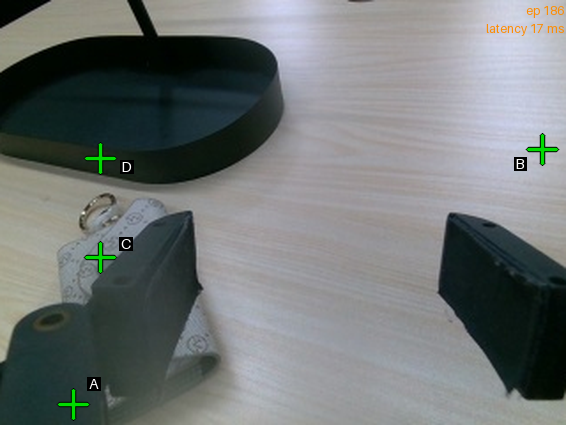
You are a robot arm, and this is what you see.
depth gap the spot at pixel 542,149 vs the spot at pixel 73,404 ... 0.178 m
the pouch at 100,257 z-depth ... 0.192 m
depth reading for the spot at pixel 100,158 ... 0.266 m
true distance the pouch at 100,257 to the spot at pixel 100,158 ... 0.101 m
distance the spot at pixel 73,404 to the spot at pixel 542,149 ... 0.260 m
